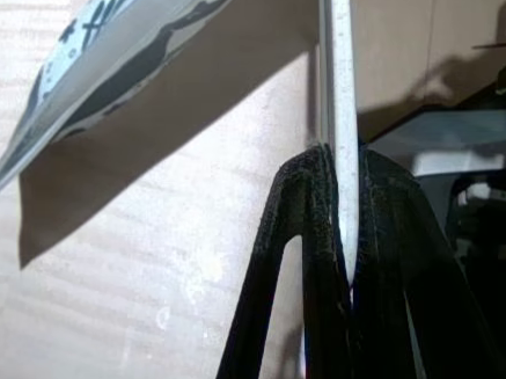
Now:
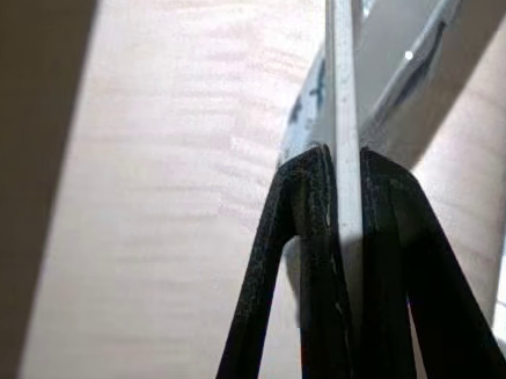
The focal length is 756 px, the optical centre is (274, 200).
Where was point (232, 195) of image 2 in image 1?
[20, 286]
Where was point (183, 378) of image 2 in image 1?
out of view
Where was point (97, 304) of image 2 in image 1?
out of view
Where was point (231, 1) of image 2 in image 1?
[27, 83]
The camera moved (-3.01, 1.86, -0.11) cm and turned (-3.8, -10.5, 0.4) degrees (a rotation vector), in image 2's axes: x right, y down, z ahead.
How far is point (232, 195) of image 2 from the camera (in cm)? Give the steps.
In image 1: (20, 286)
Lens distortion: small
Corrected for the turn = (20, 286) rotated by (3.8, 10.5, -0.4) degrees = (168, 234)
Parallax in x = 168 − 232 = -64 px
Pixels from centre = 168 − 274 = -106 px
Depth = (focal length × move right − pixels from centre × move ahead) ÷ parallax = (756 × (-3.01) − (-106) × (-0.11)) ÷ (-64) = (-2275.56 − 11.66) ÷ (-64) = -2287.22 ÷ (-64) = 35.7 cm
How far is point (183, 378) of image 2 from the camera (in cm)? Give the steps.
In image 1: out of view, so can't triangulate
Depth ≈ 34.8 cm
